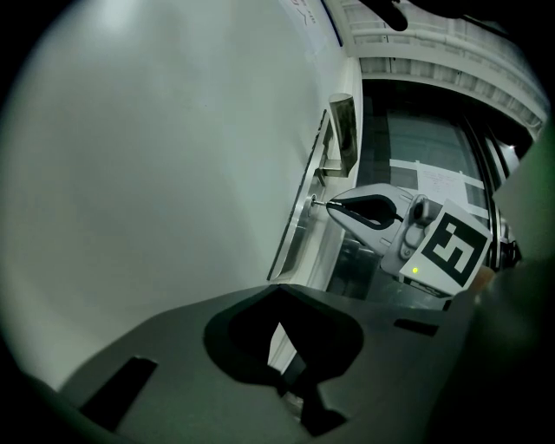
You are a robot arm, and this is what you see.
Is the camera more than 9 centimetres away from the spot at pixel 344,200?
Yes.

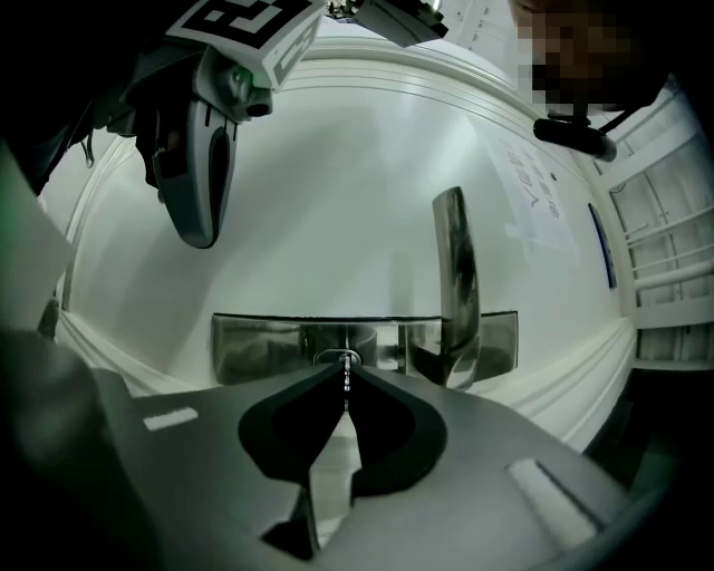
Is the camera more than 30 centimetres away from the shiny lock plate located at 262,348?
No.

